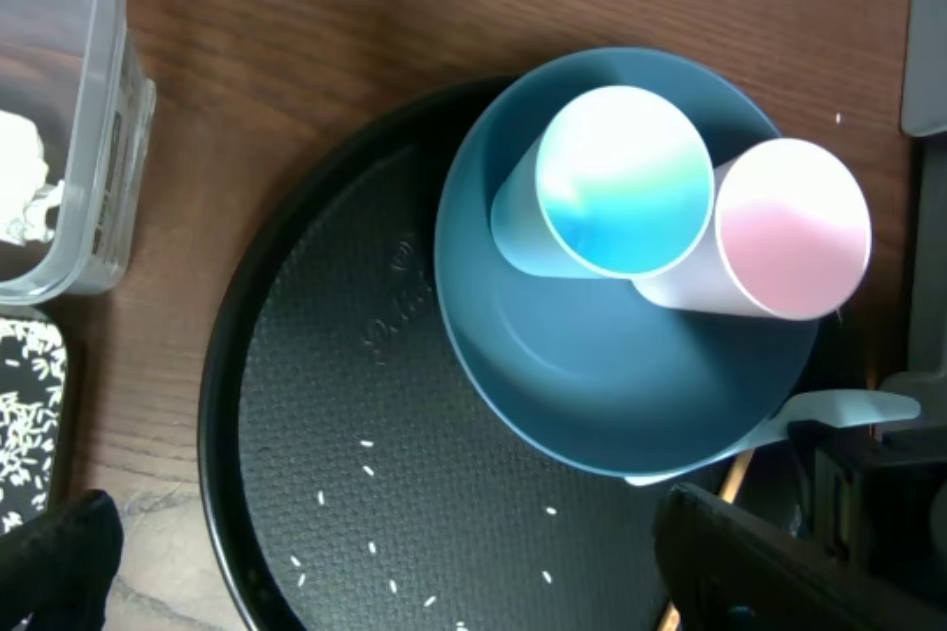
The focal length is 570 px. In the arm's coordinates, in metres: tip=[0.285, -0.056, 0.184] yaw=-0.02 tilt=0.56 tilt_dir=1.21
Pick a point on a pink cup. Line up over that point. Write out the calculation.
Pink cup: at (777, 262)
Going straight down, the gripper lands at: (310, 409)
Gap right in the image: about 0.186 m
Gap up in the image: about 0.066 m
Image right, in the arm's axes = (cos(yaw), sin(yaw)) = (cos(-0.02), sin(-0.02)) = (1.000, -0.020)
Image up, in the arm's axes = (-sin(yaw), cos(yaw)) = (0.020, 1.000)
Move = gap right * image right + gap up * image up = 0.186 * (1.000, -0.020) + 0.066 * (0.020, 1.000) = (0.187, 0.062) m
Goal = tip + move = (0.285, -0.056) + (0.187, 0.062) = (0.472, 0.006) m
Length of the move = sqrt(0.187^2 + 0.062^2) = 0.197 m
Lined up before the move (within 0.02 m)? 0.197 >= 0.02, so no
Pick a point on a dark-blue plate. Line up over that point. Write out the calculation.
Dark-blue plate: at (628, 384)
Going straight down, the gripper lands at: (310, 409)
Gap right in the image: about 0.168 m
Gap up in the image: about 0.011 m
Image right, in the arm's axes = (cos(yaw), sin(yaw)) = (cos(-0.02), sin(-0.02)) = (1.000, -0.020)
Image up, in the arm's axes = (-sin(yaw), cos(yaw)) = (0.020, 1.000)
Move = gap right * image right + gap up * image up = 0.168 * (1.000, -0.020) + 0.011 * (0.020, 1.000) = (0.168, 0.008) m
Goal = tip + move = (0.285, -0.056) + (0.168, 0.008) = (0.453, -0.048) m
Length of the move = sqrt(0.168^2 + 0.008^2) = 0.168 m
Lined up before the move (within 0.02 m)? 0.168 >= 0.02, so no
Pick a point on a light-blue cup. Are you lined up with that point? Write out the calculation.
Light-blue cup: at (602, 207)
Going straight down, the gripper lands at: (310, 409)
Gap right in the image: about 0.133 m
Gap up in the image: about 0.097 m
Image right, in the arm's axes = (cos(yaw), sin(yaw)) = (cos(-0.02), sin(-0.02)) = (1.000, -0.020)
Image up, in the arm's axes = (-sin(yaw), cos(yaw)) = (0.020, 1.000)
Move = gap right * image right + gap up * image up = 0.133 * (1.000, -0.020) + 0.097 * (0.020, 1.000) = (0.135, 0.094) m
Goal = tip + move = (0.285, -0.056) + (0.135, 0.094) = (0.420, 0.038) m
Length of the move = sqrt(0.135^2 + 0.094^2) = 0.165 m
Lined up (within 0.02 m)? 0.165 >= 0.02, so no
